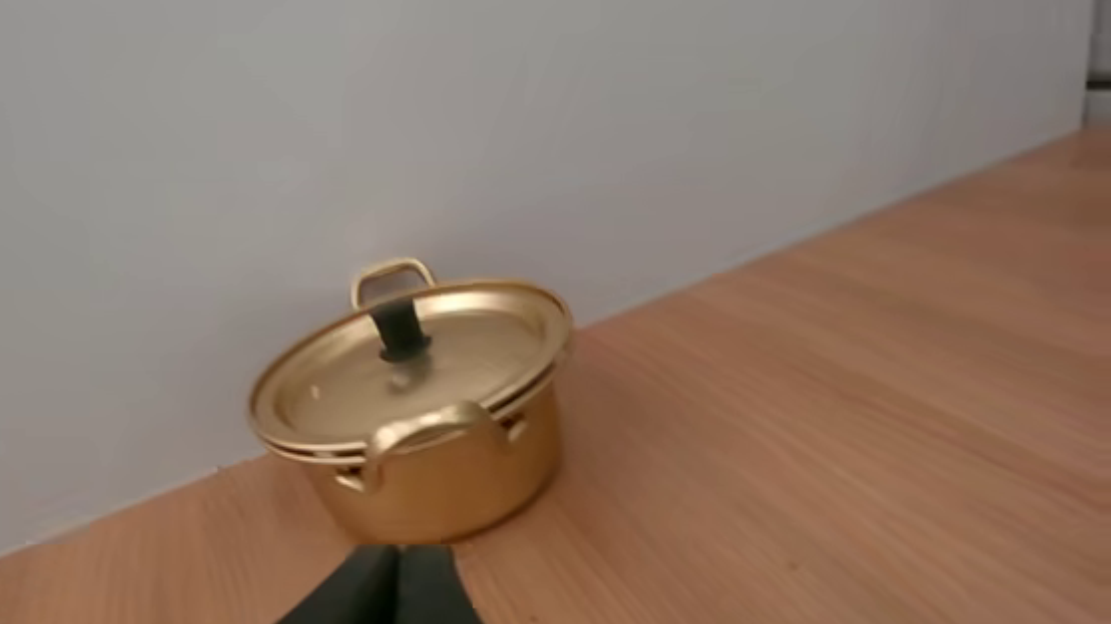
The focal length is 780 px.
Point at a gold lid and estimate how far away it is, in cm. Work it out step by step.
Position in the image: (328, 393)
Edge pixels: (253, 393), (563, 302)
Size in pixels = sqrt((563 - 253)**2 + (393 - 302)**2) = 323 px
Physical size ~ 17.0 cm
Distance from the camera = focal length * physical size / size in pixels = 780 * 17.0 / 323 = 41.1 cm
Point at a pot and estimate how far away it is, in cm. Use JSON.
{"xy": [403, 435], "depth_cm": 30.1}
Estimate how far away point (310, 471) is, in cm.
36.3
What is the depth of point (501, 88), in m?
0.469
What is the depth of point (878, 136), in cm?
58.3
